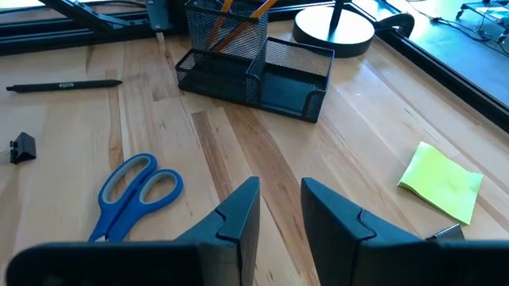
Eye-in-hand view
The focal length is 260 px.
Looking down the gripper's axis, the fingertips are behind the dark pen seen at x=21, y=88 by 26 cm.
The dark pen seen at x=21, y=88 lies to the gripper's left.
